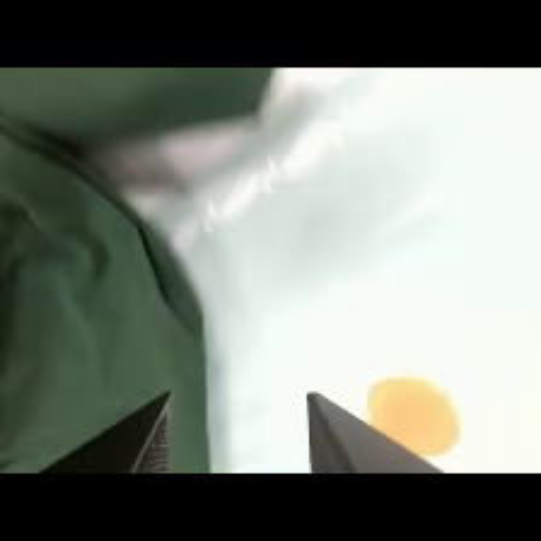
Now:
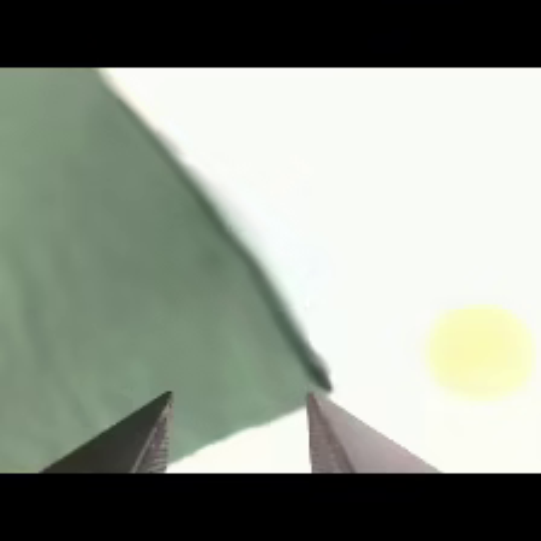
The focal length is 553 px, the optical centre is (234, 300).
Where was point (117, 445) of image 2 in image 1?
on the gripper
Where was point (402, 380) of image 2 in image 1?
hidden
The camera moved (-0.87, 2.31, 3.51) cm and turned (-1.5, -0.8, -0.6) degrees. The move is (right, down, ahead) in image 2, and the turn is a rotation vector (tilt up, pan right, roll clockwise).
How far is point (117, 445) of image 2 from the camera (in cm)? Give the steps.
In image 1: it moves with the camera, so can't triangulate
Estimated depth: about 14.6 cm
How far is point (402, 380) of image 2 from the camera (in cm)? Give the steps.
In image 1: hidden, so can't triangulate
Estimated depth: about 22.3 cm
